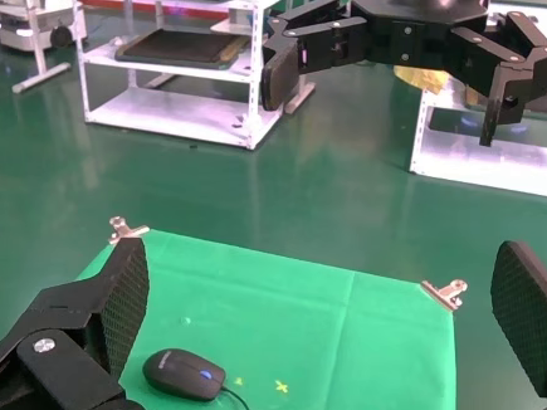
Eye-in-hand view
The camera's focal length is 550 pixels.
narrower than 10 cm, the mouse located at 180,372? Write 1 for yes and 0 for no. 1
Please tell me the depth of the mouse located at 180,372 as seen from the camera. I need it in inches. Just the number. 26.4
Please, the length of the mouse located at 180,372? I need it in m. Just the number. 0.099
